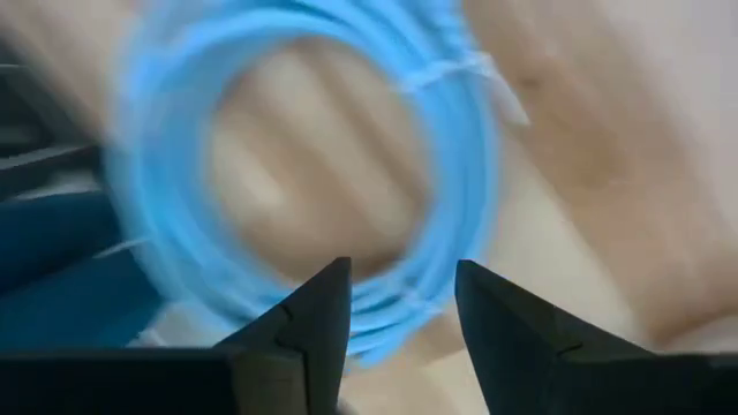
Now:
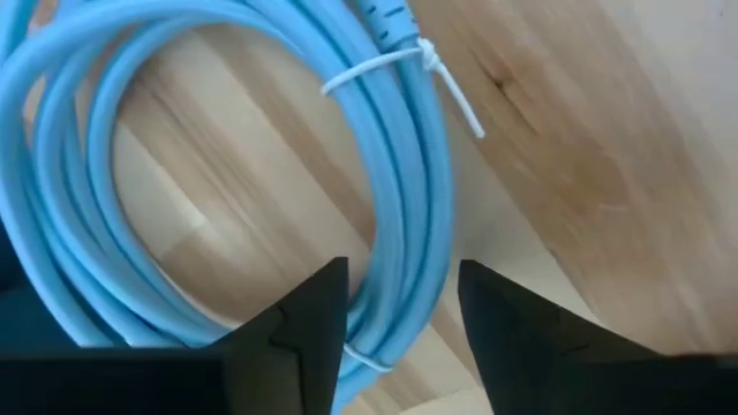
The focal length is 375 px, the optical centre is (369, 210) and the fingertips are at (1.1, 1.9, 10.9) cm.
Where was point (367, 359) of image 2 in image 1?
[425, 301]
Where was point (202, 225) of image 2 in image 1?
[282, 201]
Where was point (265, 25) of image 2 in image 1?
[349, 37]
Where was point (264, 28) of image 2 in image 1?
[348, 39]
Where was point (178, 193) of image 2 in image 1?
[264, 175]
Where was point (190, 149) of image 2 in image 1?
[277, 139]
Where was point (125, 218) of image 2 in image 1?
[220, 199]
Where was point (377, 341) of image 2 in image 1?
[434, 288]
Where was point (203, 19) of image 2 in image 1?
[300, 33]
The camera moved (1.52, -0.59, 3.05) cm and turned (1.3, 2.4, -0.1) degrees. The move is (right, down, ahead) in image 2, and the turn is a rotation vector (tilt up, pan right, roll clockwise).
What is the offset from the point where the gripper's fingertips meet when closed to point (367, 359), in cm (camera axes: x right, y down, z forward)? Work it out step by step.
Same point in image 1: (425, 301)
Lens distortion: small
Without the rotation = (425, 301) rotated by (-1.3, -2.4, 0.1) degrees = (409, 310)
Disparity in y = 310 - 359 = -49 px
Pixels from centre = 310 - 210 = 100 px
Depth = (focal length * move down - pixels from centre * move ahead) / disparity = (375 * (-0.59) - 100 * 3.05) / (-49) = (-221.25 - 305) / (-49) = -526.25 / (-49) = 10.7 cm
Right of the camera = (x - centre x) * depth / focal length = (367 - 369) * 10.7 / 375 = -0.1 cm
Down from the camera = (y - centre y) * depth / focal length = (359 - 210) * 10.7 / 375 = 4.3 cm
From the fingertips = (right, down, depth) - fingertips = (-0.1, 4.3, 10.7) - (1.1, 1.9, 10.9) = (-1.2, 2.4, -0.2) cm
Between the fingers? no
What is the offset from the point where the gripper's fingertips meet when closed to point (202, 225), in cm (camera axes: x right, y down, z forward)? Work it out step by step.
Same point in image 1: (282, 201)
Lens distortion: small
Without the rotation = (282, 201) rotated by (-1.3, -2.4, 0.1) degrees = (265, 209)
Disparity in x = 265 - 202 = 63 px
Pixels from centre = 265 - 369 = -104 px
Depth = (focal length * move right - pixels from centre * move ahead) / disparity = (375 * 1.52 - (-104) * 3.05) / 63 = (570 - (-317.2)) / 63 = 887.2 / 63 = 14.1 cm
Right of the camera = (x - centre x) * depth / focal length = (202 - 369) * 14.1 / 375 = -6.3 cm
Down from the camera = (y - centre y) * depth / focal length = (225 - 210) * 14.1 / 375 = 0.6 cm
From the fingertips = (right, down, depth) - fingertips = (-6.3, 0.6, 14.1) - (1.1, 1.9, 10.9) = (-7.4, -1.3, 3.2) cm
Between the fingers? no
